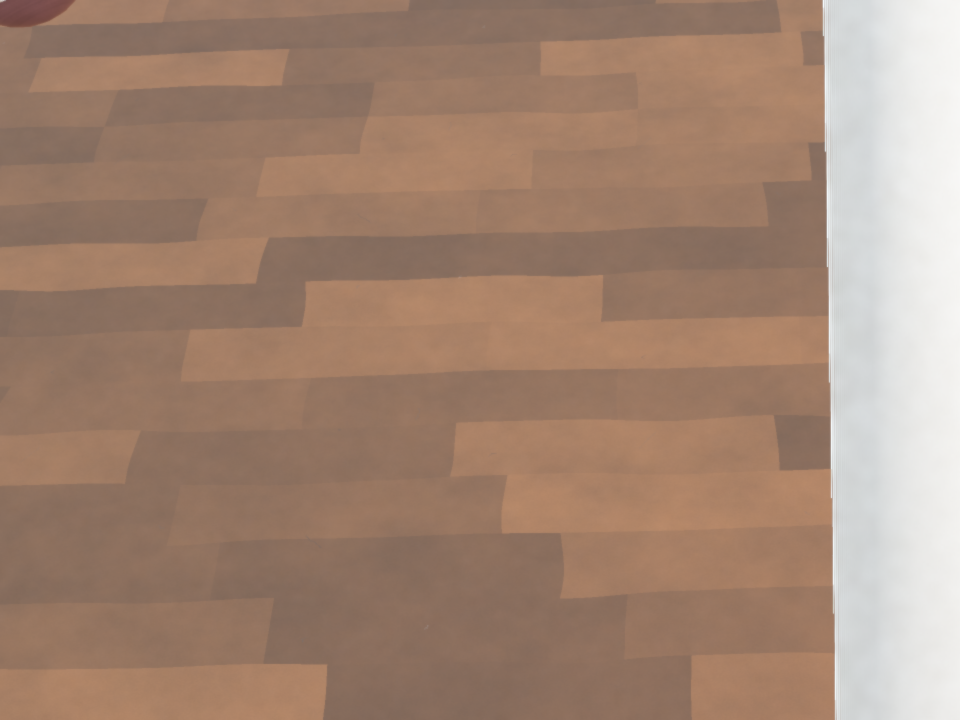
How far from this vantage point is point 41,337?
5.649 feet

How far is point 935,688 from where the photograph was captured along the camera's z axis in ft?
3.099

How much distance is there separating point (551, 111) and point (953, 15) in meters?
1.117

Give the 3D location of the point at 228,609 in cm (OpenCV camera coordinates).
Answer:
(-13.0, 12.9, 148.3)

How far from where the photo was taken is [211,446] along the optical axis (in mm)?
1612

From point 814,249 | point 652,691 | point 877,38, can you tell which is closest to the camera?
point 877,38

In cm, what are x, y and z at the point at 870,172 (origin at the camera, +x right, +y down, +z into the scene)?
(11.7, -5.6, 85.7)

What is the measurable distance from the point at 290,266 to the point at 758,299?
0.292m

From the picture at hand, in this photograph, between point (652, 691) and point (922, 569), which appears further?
point (652, 691)

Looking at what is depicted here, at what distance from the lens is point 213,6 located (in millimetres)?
2101

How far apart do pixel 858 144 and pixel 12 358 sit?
935 mm

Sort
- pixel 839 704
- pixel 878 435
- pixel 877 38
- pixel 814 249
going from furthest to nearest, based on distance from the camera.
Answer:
pixel 814 249 > pixel 839 704 > pixel 878 435 > pixel 877 38

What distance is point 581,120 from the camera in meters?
1.917

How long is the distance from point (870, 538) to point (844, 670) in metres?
0.066

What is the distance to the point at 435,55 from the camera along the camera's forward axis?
2012 mm

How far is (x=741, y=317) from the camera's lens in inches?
66.73

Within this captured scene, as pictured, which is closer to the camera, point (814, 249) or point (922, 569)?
point (922, 569)

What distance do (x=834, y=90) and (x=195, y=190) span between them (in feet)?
3.437

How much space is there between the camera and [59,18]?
2099 mm

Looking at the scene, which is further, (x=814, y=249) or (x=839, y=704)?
(x=814, y=249)

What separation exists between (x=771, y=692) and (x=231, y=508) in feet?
1.083

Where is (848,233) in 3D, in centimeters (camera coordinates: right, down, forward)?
(11.3, -3.9, 87.9)

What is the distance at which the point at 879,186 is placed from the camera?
2.814 ft
